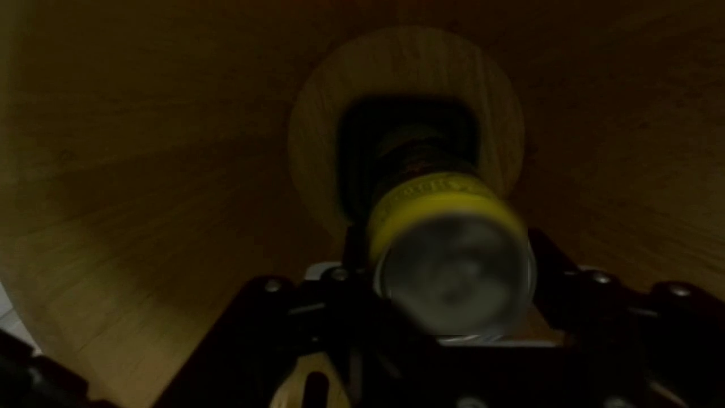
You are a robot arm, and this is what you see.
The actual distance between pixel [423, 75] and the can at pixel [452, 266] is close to 15.2 centimeters.
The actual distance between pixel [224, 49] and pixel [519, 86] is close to 17.2 centimeters.
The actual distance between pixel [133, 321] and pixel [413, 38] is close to 21.0 centimeters.
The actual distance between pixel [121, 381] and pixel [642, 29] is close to 25.8 centimeters.
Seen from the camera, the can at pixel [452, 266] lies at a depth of 14.5 centimeters.
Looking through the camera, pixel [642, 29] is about 17.0 centimeters away.
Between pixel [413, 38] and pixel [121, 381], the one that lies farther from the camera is pixel [413, 38].
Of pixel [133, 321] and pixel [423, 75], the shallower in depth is pixel [133, 321].
